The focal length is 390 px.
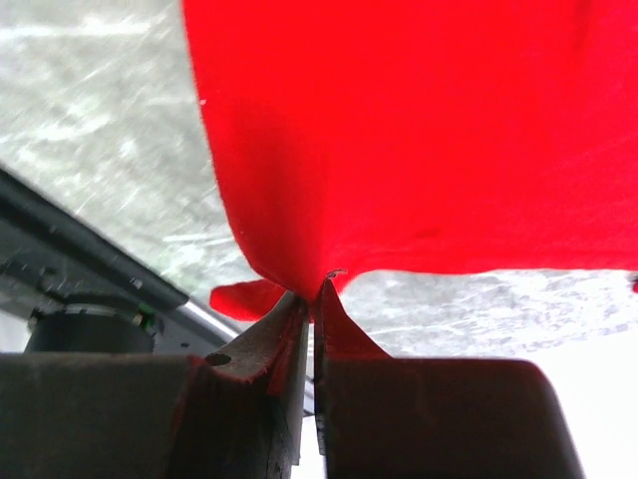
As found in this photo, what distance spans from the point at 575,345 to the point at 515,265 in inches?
7.36

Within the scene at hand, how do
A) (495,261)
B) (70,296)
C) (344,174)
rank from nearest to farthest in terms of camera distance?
(344,174)
(70,296)
(495,261)

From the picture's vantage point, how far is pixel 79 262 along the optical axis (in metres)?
0.19

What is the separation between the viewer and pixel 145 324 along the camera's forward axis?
0.22 meters

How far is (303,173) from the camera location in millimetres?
161

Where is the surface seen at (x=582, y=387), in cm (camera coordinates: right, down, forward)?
(23.2, 13.6, 35.1)

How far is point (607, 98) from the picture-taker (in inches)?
5.77

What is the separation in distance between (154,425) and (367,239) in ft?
0.57

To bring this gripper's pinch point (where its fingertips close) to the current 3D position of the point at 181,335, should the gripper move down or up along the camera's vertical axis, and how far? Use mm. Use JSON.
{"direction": "down", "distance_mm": 47}

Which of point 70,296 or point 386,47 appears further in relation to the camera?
point 70,296

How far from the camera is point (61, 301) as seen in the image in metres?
0.20

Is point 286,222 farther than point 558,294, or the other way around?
point 558,294

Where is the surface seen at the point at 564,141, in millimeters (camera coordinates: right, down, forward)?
(100, -40, 162)

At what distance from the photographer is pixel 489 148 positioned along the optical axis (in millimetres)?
162

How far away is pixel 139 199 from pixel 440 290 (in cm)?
18.5

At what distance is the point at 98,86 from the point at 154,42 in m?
0.03

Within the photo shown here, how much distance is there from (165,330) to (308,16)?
210mm

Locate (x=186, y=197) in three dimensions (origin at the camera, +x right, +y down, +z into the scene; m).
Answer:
(-0.062, -0.018, 0.172)

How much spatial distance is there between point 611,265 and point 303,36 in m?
0.24

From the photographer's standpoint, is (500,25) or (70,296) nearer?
(500,25)

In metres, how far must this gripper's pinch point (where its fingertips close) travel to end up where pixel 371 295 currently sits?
0.11

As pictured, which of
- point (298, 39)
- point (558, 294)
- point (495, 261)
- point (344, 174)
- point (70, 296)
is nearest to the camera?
point (298, 39)

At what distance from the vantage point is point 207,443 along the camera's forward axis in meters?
0.04

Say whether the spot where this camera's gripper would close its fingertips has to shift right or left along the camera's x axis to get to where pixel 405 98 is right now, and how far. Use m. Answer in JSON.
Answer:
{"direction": "right", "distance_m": 0.034}

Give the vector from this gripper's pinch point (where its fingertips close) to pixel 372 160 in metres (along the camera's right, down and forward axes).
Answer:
(0.024, -0.050, 0.012)

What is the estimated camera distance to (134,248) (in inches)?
7.78

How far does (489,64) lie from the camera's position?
0.435 ft
